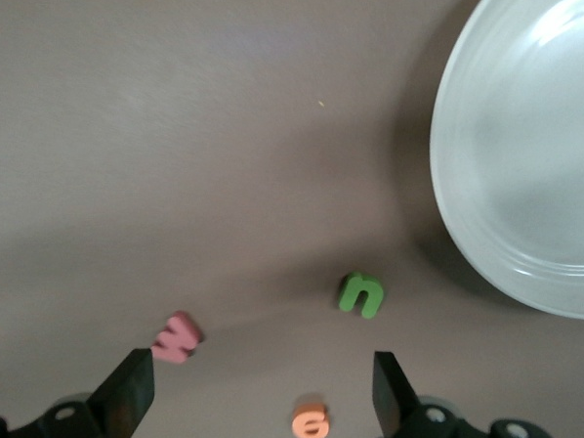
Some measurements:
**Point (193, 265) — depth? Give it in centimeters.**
23.6 cm.

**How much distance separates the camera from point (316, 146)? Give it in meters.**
0.211 m.

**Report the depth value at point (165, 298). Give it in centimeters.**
24.4 cm.

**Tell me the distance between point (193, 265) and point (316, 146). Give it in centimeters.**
10.6 cm.

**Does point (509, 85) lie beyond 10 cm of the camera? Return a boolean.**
True

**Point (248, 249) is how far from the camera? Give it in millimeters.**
231 mm.

